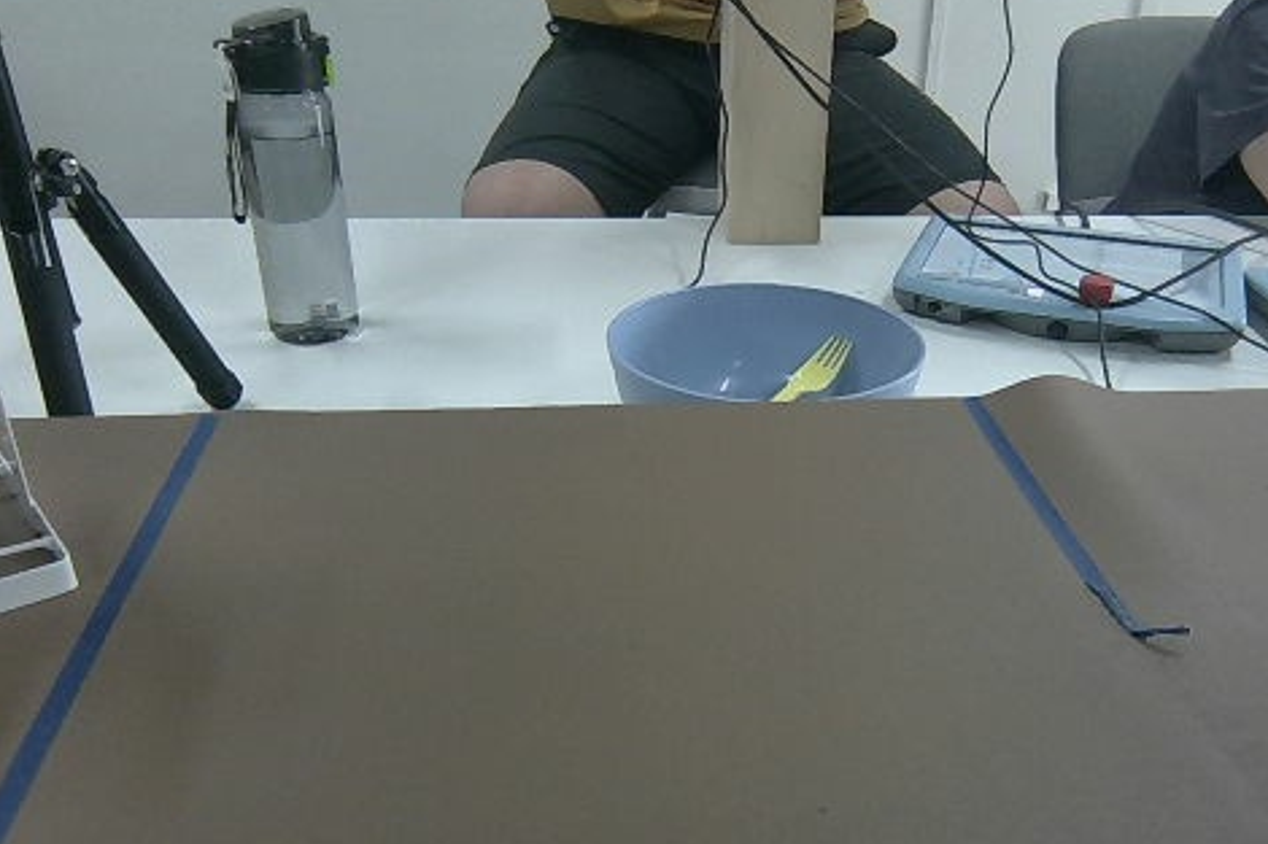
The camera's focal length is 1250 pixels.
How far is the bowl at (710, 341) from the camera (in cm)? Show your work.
Actual span ≈ 19.6 cm
Edge pixels: (608, 345), (921, 338)
Span in pixels = √((921 - 608)² + (345 - 338)²) = 313 px
Distance from the camera = focal length × actual span / span in pixels = 1250 × 19.6 / 313 = 78.3 cm
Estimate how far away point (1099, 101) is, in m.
1.739
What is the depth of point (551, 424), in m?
0.645
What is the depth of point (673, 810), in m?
0.411
